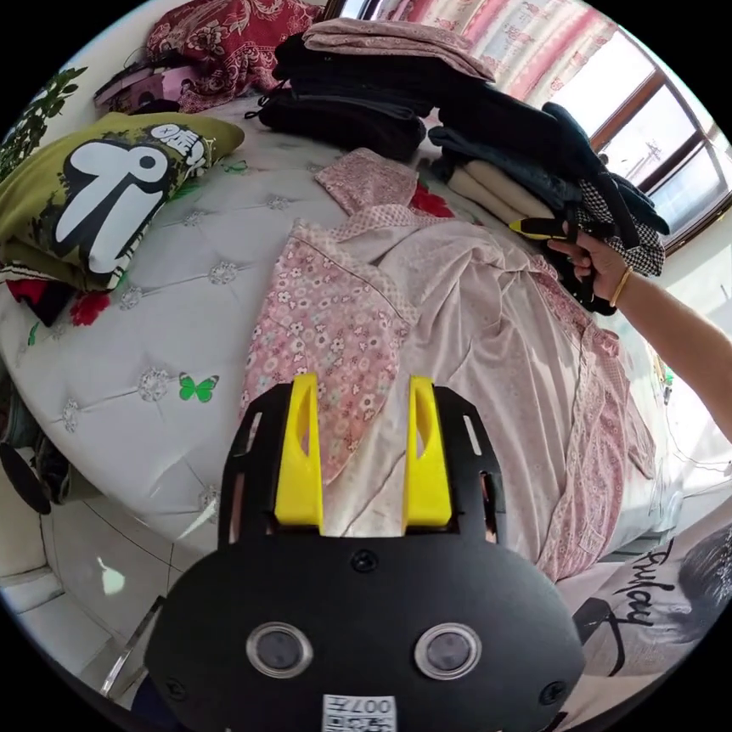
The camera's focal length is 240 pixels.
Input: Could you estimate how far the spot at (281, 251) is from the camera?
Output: 316 millimeters.
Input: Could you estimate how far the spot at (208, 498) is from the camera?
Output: 186 millimeters.
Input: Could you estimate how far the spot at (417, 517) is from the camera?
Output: 60 millimeters.
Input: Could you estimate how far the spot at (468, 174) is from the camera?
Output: 483 millimeters.
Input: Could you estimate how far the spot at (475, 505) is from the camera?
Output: 61 millimeters.
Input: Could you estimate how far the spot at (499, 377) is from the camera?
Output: 324 millimeters.
